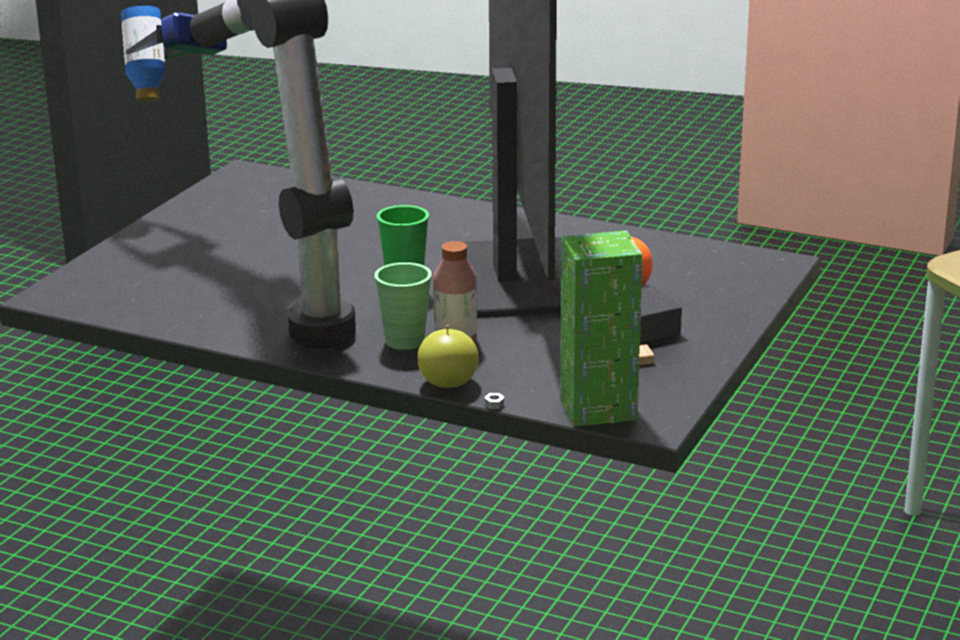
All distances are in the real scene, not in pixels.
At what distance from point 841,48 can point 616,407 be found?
2.154m

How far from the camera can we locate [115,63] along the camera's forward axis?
13.306 ft

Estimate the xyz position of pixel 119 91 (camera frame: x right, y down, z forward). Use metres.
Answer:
(-0.787, -0.499, 4.087)

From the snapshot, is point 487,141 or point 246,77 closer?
point 487,141

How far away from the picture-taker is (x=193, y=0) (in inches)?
168.84

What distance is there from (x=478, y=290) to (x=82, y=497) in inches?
45.12

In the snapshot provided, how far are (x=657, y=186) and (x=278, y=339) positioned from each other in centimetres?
235.4

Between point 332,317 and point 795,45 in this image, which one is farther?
point 795,45

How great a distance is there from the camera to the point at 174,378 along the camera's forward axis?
11.972ft

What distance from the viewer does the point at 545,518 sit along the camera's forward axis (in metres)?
3.173

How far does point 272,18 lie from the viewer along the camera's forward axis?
2.134 metres

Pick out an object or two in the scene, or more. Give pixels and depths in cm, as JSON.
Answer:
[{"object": "monitor", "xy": [521, 163], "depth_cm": 232.3}, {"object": "bottle", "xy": [144, 60], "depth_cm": 255.9}]

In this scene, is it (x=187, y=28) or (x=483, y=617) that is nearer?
(x=187, y=28)

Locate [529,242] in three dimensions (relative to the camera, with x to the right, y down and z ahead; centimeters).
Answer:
(6.7, -10.5, 253.9)

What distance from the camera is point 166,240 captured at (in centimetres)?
258.3

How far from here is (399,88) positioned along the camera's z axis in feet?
17.090

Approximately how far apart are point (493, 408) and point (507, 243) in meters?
0.335

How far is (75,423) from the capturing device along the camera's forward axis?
11.449 feet
